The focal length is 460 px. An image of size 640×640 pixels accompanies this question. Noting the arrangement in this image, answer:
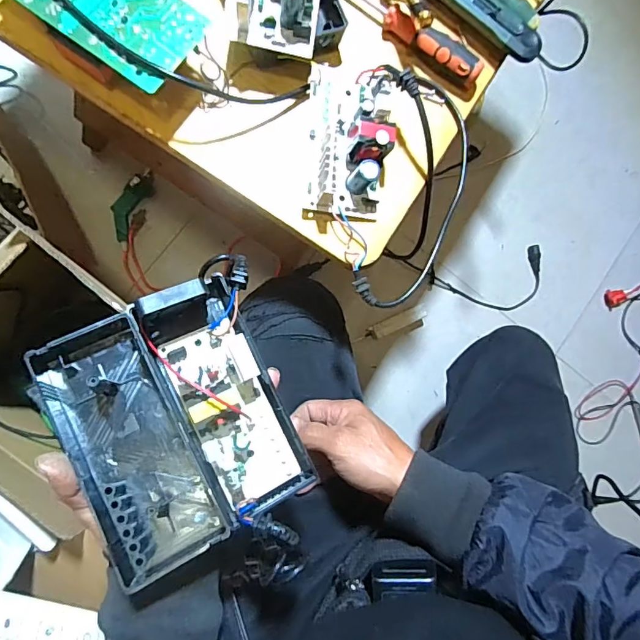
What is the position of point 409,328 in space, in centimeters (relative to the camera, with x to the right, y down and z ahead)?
(18.6, 1.9, 94.9)

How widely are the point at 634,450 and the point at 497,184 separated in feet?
2.184

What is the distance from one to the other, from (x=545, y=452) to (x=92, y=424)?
0.496m

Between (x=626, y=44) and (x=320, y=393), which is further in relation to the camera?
(x=626, y=44)

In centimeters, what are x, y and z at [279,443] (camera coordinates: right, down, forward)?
(-3.2, 9.8, 36.2)

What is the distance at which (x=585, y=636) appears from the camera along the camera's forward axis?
314 millimetres

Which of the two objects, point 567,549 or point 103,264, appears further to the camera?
point 103,264

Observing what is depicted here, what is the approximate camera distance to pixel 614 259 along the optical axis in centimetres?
102.3

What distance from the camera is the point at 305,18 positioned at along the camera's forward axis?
1.228ft

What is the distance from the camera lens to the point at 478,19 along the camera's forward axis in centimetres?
41.4

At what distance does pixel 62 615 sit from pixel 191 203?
699 millimetres

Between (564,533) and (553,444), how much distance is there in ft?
0.765

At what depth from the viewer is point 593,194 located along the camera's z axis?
3.436ft

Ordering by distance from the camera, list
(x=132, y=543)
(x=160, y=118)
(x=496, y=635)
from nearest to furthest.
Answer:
1. (x=132, y=543)
2. (x=496, y=635)
3. (x=160, y=118)

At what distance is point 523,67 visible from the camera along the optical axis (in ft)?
3.321

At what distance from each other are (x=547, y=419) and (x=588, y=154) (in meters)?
0.770

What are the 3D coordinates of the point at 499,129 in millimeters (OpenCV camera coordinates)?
(401, -423, 1018)

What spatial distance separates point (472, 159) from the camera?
101.3 cm

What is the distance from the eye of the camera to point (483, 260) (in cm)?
99.9

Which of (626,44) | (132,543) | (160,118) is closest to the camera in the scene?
(132,543)

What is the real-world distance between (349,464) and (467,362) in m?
0.374

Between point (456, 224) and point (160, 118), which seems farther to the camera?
point (456, 224)

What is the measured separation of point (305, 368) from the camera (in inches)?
18.18
